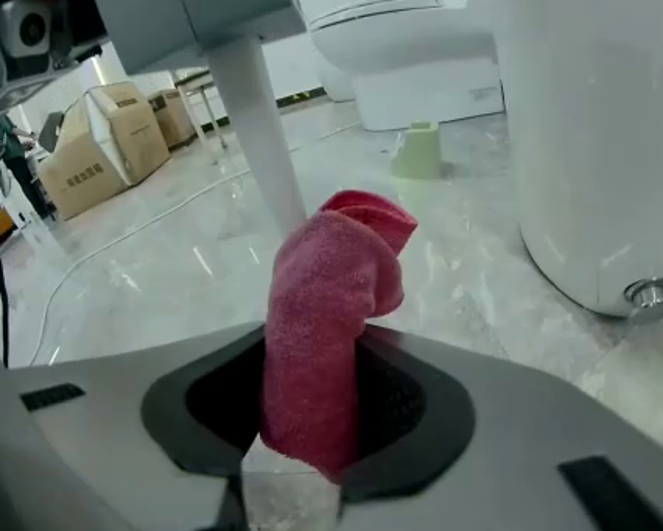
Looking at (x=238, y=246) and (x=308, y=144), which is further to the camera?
(x=308, y=144)

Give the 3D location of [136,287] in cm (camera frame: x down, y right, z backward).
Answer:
(6.8, -42.8, -43.4)

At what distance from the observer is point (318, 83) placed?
73.98 inches

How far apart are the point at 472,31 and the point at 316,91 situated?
74.71 inches

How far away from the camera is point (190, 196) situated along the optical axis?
0.734 m

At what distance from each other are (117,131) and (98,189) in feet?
1.372

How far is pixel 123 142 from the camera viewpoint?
0.941m

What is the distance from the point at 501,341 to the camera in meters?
0.235

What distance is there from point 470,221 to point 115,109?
1741 millimetres

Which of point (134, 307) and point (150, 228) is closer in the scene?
point (134, 307)

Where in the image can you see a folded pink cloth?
(336, 287)

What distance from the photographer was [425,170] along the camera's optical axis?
459 millimetres

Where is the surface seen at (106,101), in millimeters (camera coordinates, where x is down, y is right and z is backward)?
(-848, -1279, -774)

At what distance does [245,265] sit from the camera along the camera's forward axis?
41.9 cm

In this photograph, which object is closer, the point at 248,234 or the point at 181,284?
the point at 181,284

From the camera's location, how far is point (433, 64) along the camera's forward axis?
581mm

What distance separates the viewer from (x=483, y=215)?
0.363 metres

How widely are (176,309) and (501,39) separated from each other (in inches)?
23.11
